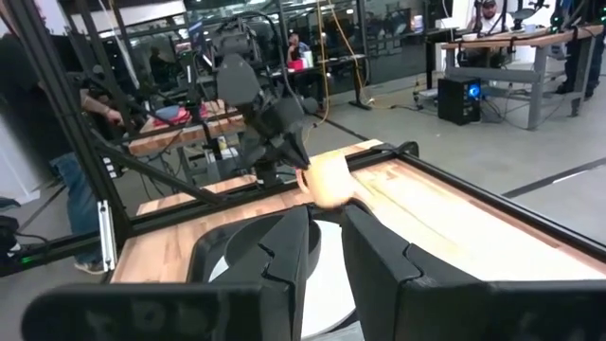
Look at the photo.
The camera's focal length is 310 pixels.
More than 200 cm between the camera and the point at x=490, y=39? yep
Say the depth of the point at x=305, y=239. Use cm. 8.2 cm
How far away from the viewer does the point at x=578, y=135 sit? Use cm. 270.9 cm
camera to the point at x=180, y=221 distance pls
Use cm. 74.0 cm
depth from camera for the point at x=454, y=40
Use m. 3.506 m
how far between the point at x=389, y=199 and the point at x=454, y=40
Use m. 3.584 m
